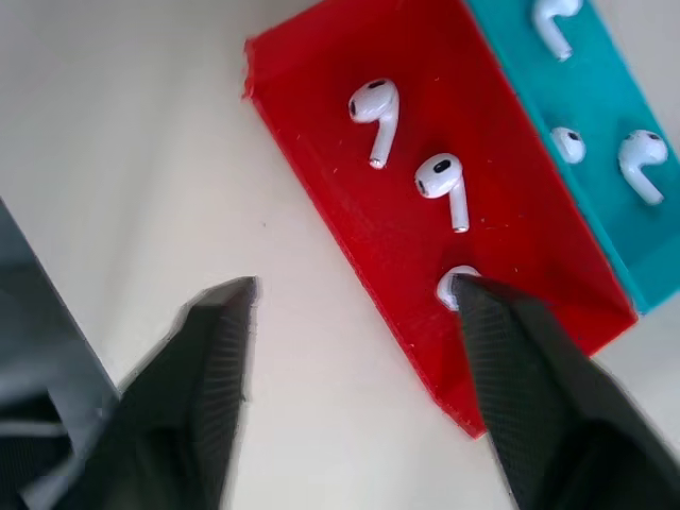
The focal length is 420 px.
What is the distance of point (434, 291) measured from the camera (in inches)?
7.34

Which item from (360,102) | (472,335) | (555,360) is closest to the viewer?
(555,360)

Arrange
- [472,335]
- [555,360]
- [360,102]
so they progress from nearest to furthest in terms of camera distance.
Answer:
[555,360], [472,335], [360,102]

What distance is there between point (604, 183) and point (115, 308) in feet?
0.747

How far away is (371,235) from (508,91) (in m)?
0.078

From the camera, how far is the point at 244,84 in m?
0.171

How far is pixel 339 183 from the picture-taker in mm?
178

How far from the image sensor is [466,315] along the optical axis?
0.095 meters

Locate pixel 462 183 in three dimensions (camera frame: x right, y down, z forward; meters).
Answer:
(0.056, -0.030, 0.182)

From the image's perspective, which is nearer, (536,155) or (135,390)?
(135,390)

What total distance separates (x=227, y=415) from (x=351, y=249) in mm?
112

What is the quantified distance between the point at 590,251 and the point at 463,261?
0.052 metres

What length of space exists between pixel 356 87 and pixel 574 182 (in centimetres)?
9.7

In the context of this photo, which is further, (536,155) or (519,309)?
(536,155)

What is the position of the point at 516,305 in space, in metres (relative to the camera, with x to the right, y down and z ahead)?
(0.033, 0.009, 0.075)

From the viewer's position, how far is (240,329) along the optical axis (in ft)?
0.284

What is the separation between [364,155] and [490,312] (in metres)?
0.114

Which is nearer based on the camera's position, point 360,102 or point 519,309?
point 519,309

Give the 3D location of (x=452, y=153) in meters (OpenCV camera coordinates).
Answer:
(0.052, -0.044, 0.187)

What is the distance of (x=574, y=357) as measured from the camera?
65 mm

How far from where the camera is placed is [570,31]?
197 mm

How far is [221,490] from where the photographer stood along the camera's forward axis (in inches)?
2.85

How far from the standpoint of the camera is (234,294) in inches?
3.42
